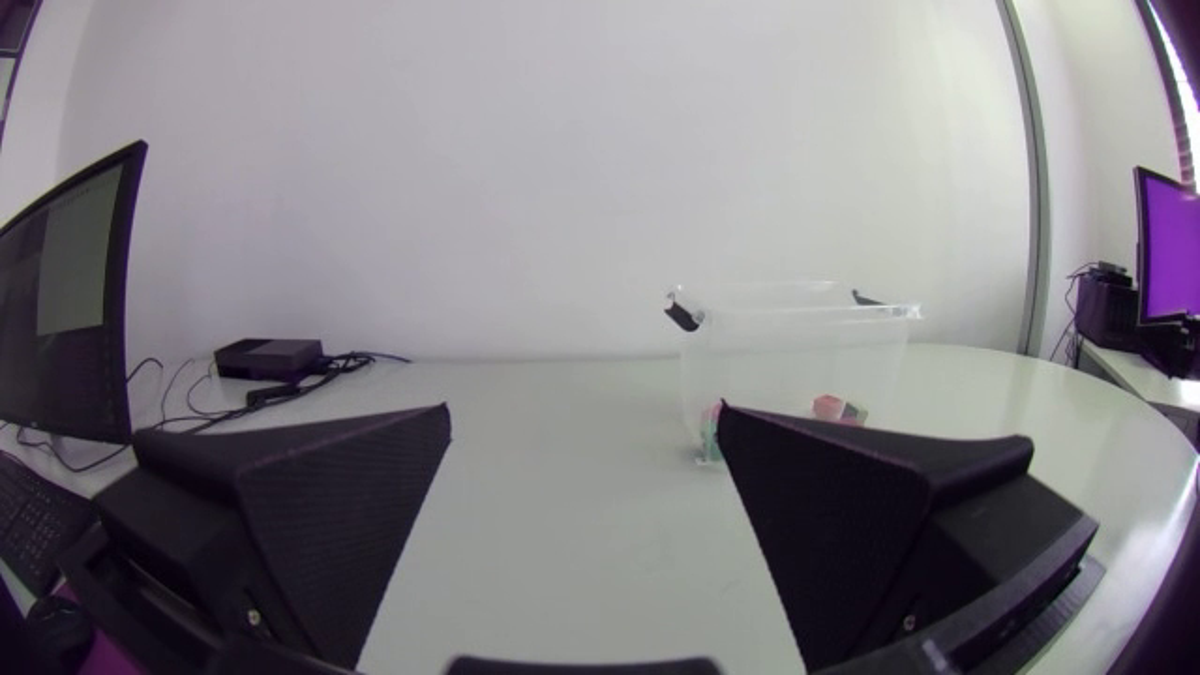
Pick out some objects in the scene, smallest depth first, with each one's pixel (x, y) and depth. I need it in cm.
clear plastic bin: [822, 349], 38.9 cm
black box device: [287, 360], 64.3 cm
black cable: [347, 362], 75.5 cm

